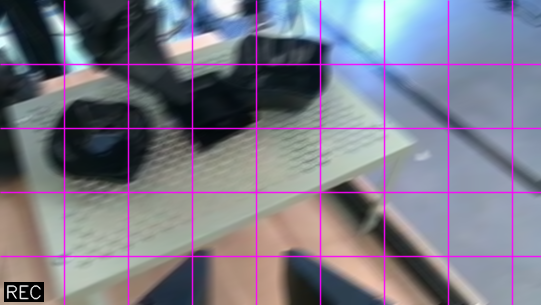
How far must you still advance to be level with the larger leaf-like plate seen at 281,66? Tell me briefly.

About 30.8 centimetres along the axis.

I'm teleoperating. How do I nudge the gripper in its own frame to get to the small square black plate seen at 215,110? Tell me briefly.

1.1 centimetres left, 0.8 centimetres up and 25.9 centimetres forward.

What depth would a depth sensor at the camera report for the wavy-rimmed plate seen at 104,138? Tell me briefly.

32.5 centimetres or so.

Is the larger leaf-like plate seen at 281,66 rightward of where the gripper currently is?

Yep.

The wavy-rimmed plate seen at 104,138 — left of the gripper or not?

Yep.

